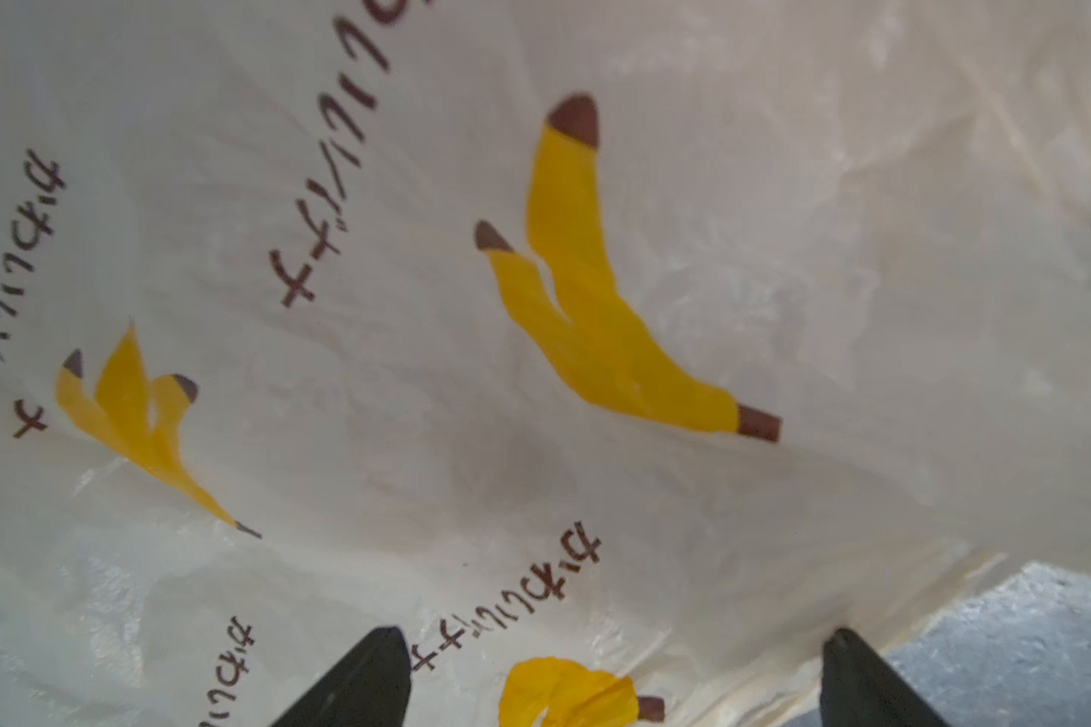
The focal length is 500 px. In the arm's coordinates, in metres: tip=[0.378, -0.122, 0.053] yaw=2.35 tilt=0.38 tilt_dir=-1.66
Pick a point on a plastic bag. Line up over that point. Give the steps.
Plastic bag: at (304, 442)
Spot straight below the gripper: (629, 585)
Error right in the picture ≈ -0.077 m
Error up in the picture ≈ 0.031 m
Picture right, in the arm's axes = (cos(yaw), sin(yaw)) = (cos(2.35), sin(2.35)) = (-0.703, 0.711)
Picture up, in the arm's axes = (-sin(yaw), cos(yaw)) = (-0.711, -0.703)
Move = error right · picture right + error up · picture up = -0.077 · (-0.703, 0.711) + 0.031 · (-0.711, -0.703) = (0.032, -0.077) m
New position = tip + move = (0.378, -0.122) + (0.032, -0.077) = (0.410, -0.199) m
Distance to move = √(0.032² + (-0.077)²) = 0.083 m
Lined up before the move (within 0.02 m)? 0.083 ≥ 0.02, so no
